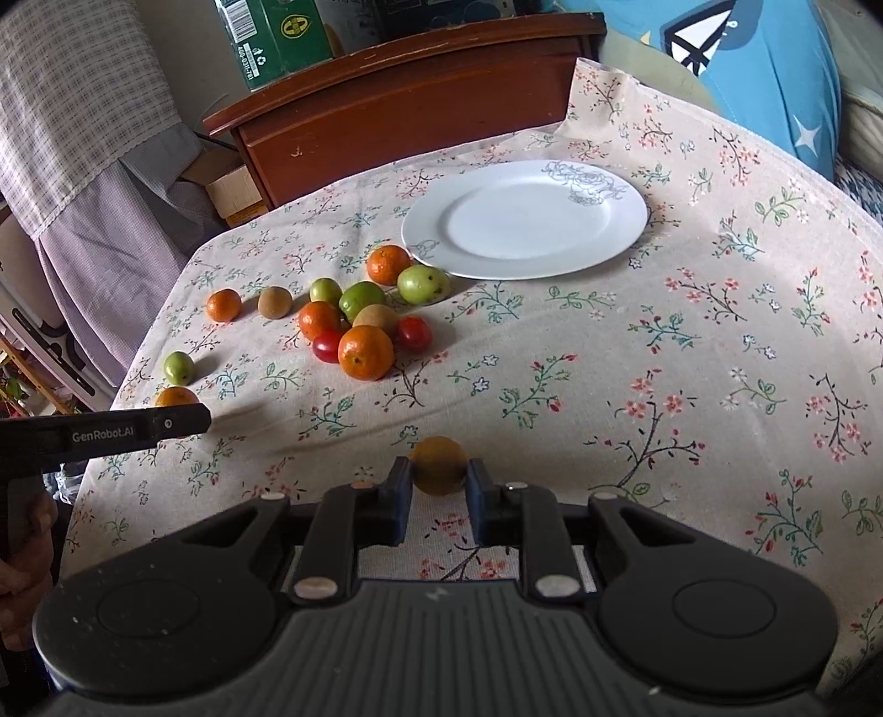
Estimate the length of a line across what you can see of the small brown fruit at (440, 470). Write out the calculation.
Real span ≈ 2.2 cm
Opposite edges: (436, 435), (444, 494)
Span in the image = √((444 - 436)² + (494 - 435)²) = 60 px
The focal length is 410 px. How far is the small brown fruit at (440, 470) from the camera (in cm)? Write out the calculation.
Depth = focal length · real span / span in the image = 410 · 2.2 / 60 = 15.0 cm
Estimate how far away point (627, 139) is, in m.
0.361
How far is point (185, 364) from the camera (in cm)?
29.2
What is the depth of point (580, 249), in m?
0.272
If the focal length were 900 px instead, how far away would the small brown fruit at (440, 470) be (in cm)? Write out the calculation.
Depth = focal length · real span / span in the image = 900 · 2.2 / 60 = 33.0 cm
